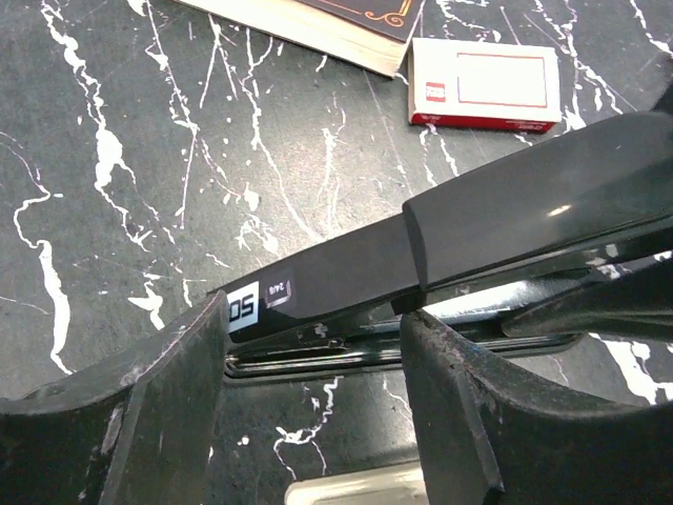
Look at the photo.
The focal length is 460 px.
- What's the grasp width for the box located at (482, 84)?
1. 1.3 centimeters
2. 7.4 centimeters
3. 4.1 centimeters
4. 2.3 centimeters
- 3. 4.1 centimeters
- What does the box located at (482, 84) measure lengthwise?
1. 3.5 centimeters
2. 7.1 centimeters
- 2. 7.1 centimeters
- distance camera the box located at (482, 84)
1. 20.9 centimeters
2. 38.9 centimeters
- 1. 20.9 centimeters
